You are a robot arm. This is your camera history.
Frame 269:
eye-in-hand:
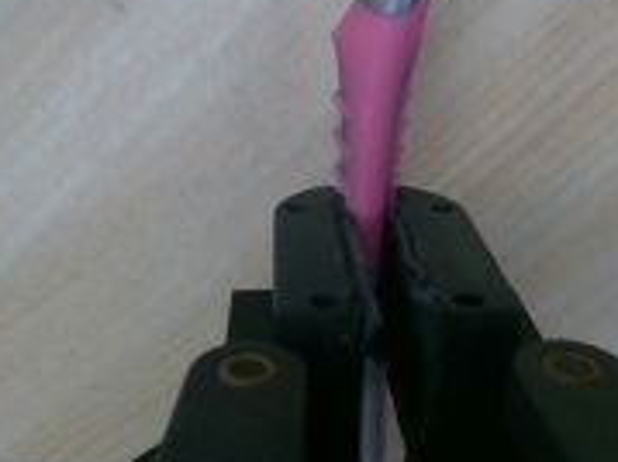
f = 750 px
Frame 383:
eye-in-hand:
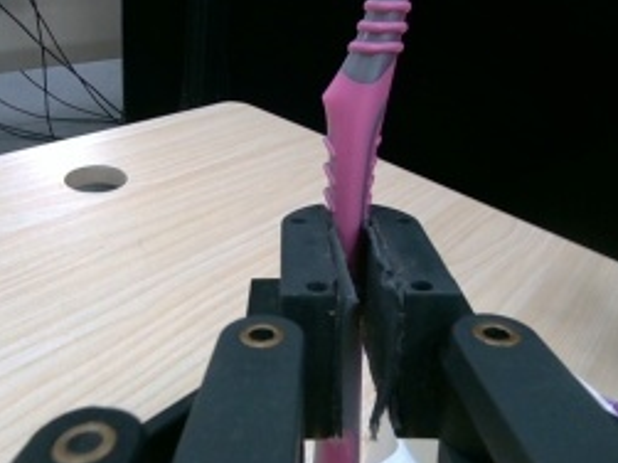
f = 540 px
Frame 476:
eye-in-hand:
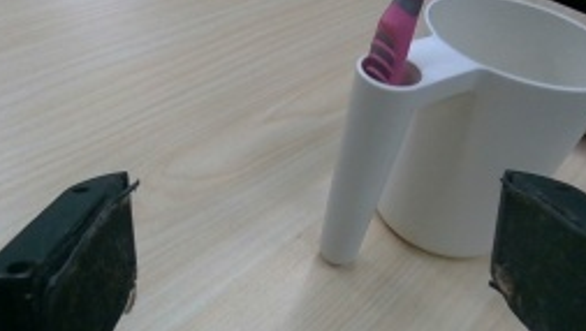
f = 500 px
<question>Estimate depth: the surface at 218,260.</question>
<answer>about 21.5 cm</answer>
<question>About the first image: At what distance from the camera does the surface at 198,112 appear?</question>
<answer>about 12.4 cm</answer>
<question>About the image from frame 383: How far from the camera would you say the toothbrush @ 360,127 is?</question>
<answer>about 9.3 cm</answer>
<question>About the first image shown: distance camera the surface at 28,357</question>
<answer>about 13.4 cm</answer>
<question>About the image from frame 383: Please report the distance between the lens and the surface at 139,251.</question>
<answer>about 37.0 cm</answer>
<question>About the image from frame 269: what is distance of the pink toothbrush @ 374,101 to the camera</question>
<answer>about 9.1 cm</answer>
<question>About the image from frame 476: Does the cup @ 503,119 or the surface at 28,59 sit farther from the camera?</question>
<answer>the surface at 28,59</answer>
